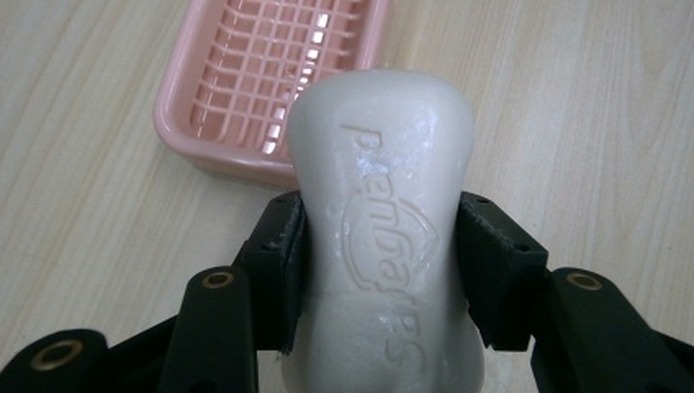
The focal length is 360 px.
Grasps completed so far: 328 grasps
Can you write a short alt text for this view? Black gripper holding a white soap bar
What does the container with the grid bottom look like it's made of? Plastic
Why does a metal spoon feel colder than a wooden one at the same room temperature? Metal conducts heat away from your skin faster than wood does.
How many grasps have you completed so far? 328 grasps
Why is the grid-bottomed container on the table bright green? It's not green, it's pink.
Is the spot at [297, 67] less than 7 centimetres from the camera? no
